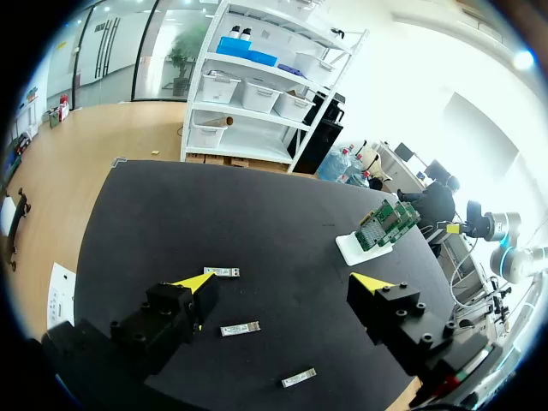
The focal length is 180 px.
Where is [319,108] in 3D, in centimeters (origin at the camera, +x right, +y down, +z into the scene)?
(36.0, -97.6, 152.0)

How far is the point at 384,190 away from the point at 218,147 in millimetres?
2927

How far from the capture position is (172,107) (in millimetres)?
2033

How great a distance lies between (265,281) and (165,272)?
0.159 meters

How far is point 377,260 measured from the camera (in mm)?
431

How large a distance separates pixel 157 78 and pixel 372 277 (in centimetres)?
350.2

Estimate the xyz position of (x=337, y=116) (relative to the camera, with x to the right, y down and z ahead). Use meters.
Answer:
(0.610, -1.022, 1.738)

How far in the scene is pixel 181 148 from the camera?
128.4 cm

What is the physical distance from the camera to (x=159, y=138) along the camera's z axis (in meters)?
1.469

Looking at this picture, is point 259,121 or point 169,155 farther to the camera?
point 259,121

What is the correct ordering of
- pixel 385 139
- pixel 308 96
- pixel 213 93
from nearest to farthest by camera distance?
1. pixel 213 93
2. pixel 308 96
3. pixel 385 139

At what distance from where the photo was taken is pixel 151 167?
313mm

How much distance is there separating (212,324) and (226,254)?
0.118m

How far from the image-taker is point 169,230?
0.254 m

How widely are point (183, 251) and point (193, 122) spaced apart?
4.360 ft

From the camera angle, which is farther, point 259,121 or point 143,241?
point 259,121

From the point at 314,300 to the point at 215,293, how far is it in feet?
0.779

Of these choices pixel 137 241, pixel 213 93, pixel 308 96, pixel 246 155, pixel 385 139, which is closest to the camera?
pixel 137 241

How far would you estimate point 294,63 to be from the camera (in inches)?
51.41

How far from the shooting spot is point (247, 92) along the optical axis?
1157 millimetres

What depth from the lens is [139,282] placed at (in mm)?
178

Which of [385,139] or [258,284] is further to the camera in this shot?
[385,139]

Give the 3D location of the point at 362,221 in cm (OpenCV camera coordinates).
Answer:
(18.8, 2.8, 39.4)
